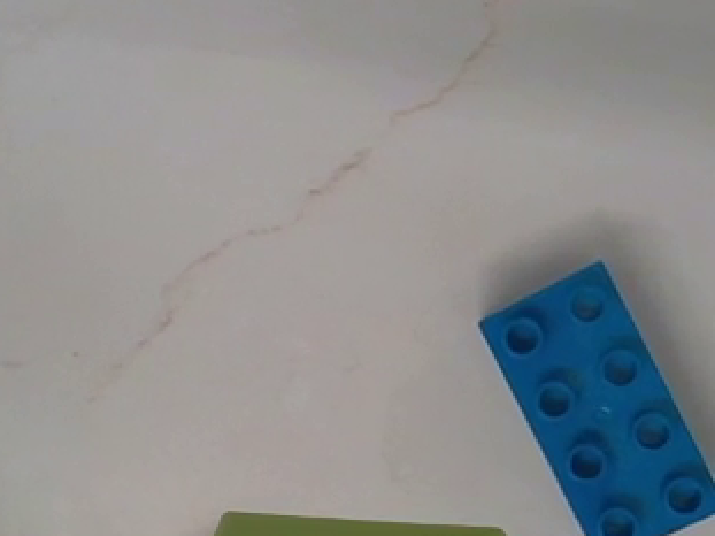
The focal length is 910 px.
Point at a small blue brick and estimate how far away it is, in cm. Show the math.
Pixel: (617, 442)
Edge pixels: (540, 290), (662, 535)
Size in the image = √((662 - 540)² + (535 - 290)²) = 274 px
Physical size ≈ 6.3 cm
Depth = focal length · physical size / size in the image = 910 · 6.3 / 274 = 20.9 cm
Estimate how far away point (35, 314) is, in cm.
25.0
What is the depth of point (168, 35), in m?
0.237
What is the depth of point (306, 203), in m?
0.234
